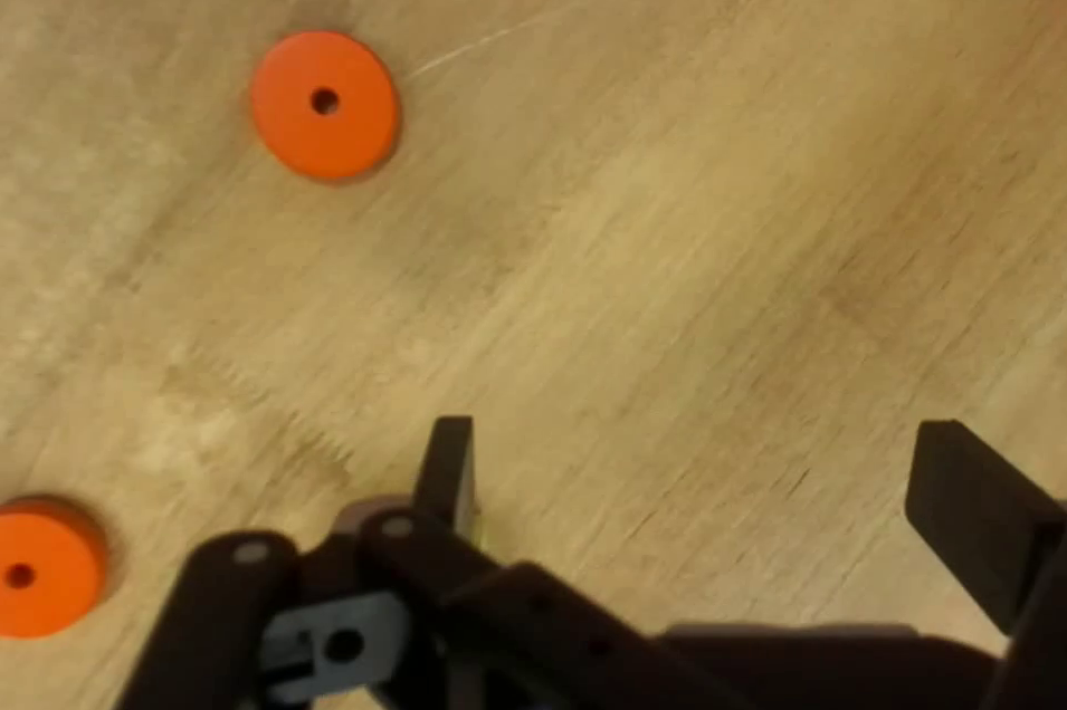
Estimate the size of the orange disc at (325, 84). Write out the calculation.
Real size ~ 3.7 cm
Endpoints: (325, 31), (325, 179)
Size in pixels = 179 - 31 = 148 px
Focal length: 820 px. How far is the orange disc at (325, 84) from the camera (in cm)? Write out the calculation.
Depth = focal length * real size / size in pixels = 820 * 3.7 / 148 = 20.5 cm
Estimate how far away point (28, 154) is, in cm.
20.7
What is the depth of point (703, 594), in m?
0.268
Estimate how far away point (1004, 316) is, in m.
0.273
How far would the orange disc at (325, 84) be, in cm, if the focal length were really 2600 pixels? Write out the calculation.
Depth = focal length * real size / size in pixels = 2600 * 3.7 / 148 = 65.0 cm
